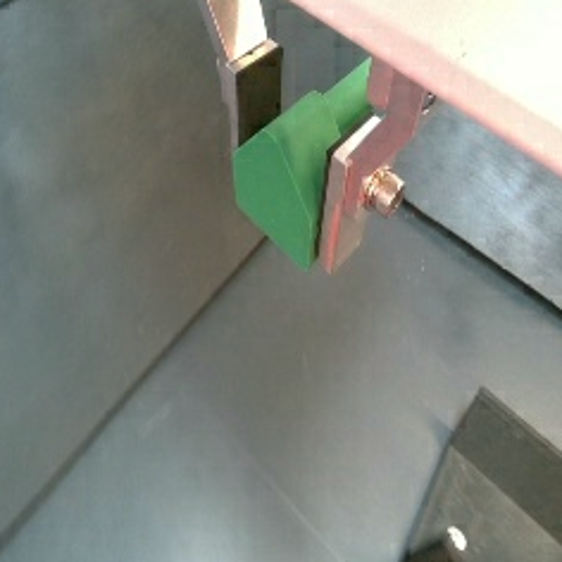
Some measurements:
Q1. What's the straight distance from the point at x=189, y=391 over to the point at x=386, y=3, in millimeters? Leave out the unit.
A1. 266

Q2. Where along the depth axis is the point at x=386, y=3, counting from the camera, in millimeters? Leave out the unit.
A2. 72

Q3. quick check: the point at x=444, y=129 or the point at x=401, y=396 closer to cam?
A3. point at x=401, y=396

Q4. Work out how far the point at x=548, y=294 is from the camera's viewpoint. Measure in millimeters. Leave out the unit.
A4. 342

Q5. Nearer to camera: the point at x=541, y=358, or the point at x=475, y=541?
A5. point at x=475, y=541

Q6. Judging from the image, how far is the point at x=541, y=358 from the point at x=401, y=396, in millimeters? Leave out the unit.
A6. 132

